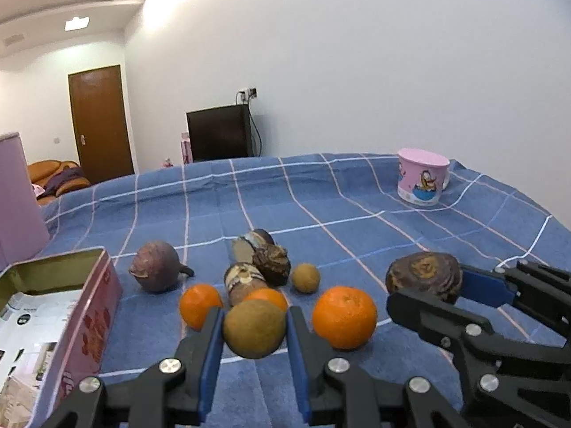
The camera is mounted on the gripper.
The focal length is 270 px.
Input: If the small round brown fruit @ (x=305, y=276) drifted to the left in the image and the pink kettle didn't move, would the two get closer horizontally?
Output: yes
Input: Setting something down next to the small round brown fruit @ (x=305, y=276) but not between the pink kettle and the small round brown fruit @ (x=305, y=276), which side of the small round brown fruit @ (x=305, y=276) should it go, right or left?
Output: right
